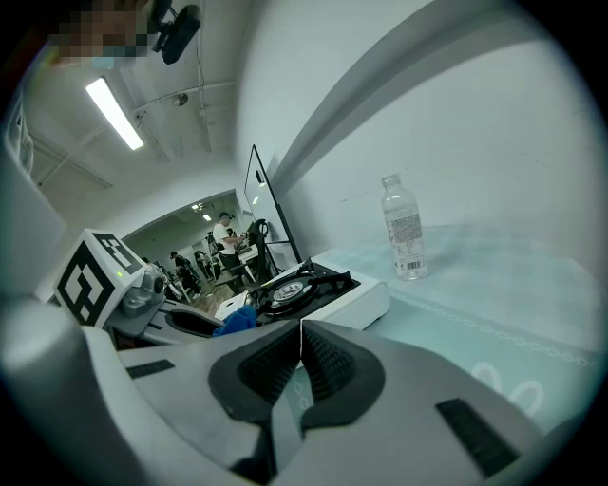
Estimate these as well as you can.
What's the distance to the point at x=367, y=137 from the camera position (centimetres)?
58.0 centimetres

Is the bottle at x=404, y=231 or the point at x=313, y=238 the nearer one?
The bottle at x=404, y=231

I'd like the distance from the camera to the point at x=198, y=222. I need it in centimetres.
402.1 centimetres

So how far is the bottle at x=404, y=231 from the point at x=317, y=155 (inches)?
36.2 inches

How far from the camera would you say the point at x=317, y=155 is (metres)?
0.918 metres

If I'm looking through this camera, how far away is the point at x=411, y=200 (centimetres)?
23.6 centimetres

